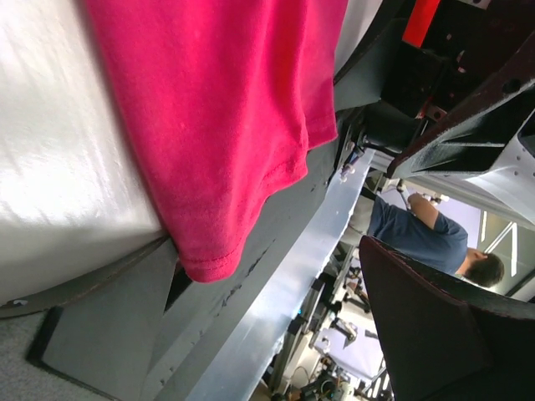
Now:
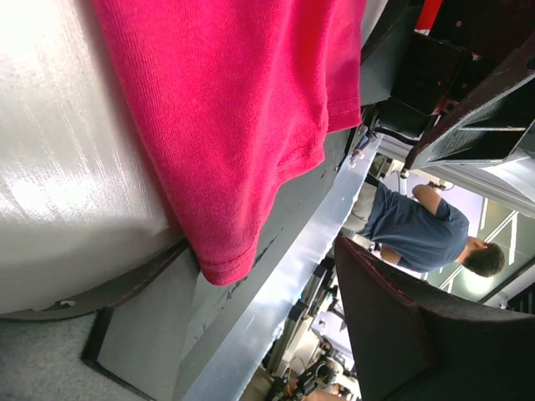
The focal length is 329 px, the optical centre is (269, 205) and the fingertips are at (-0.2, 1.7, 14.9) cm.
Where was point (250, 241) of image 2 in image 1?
[235, 244]
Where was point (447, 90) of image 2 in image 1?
[430, 97]
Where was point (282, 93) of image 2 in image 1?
[264, 115]
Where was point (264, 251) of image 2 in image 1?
[257, 262]
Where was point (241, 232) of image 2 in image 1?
[226, 237]
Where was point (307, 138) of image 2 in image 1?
[289, 154]
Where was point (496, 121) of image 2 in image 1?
[476, 137]
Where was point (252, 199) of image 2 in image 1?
[238, 209]
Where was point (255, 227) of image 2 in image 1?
[240, 234]
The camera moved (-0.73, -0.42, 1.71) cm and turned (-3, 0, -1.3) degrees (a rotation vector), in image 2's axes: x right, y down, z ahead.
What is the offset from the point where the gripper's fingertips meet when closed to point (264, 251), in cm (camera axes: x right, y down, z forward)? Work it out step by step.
Match in image 1: (257, 262)
Lens distortion: small
Without the rotation = (257, 262) rotated by (3, 0, 1.3) degrees = (256, 244)
Shift in x = 256 − 264 = -8 px, too small to triangulate
Depth ≈ 26.5 cm
Right of the camera = (x − centre x) × depth ÷ focal length = (264 − 269) × 26.5 ÷ 329 = -0.4 cm
Down from the camera = (y − centre y) × depth ÷ focal length = (251 − 205) × 26.5 ÷ 329 = 3.7 cm
Offset = (right, down, depth) − fingertips = (-0.4, 3.7, 26.5) − (-0.2, 1.7, 14.9) = (-0.2, 2.0, 11.6) cm
Is that point where the fingertips would close? no
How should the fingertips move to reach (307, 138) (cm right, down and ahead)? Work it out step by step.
Match in image 1: (289, 154)
Lens distortion: small
Without the rotation = (289, 154) rotated by (3, 0, 1.3) degrees = (291, 137)
Shift in x = 291 − 307 = -16 px
Pixels from centre = 291 − 269 = 22 px
Depth = (focal length × move right − pixels from centre × move ahead) ÷ shift = (329 × (-0.73) − 22 × 1.71) ÷ (-16) = (-240.17 − 37.62) ÷ (-16) = -277.79 ÷ (-16) = 17.4 cm
Right of the camera = (x − centre x) × depth ÷ focal length = (307 − 269) × 17.4 ÷ 329 = 2.0 cm
Down from the camera = (y − centre y) × depth ÷ focal length = (138 − 205) × 17.4 ÷ 329 = -3.5 cm
Offset = (right, down, depth) − fingertips = (2.0, -3.5, 17.4) − (-0.2, 1.7, 14.9) = (2.2, -5.2, 2.5) cm
Is that point where the fingertips would close? no
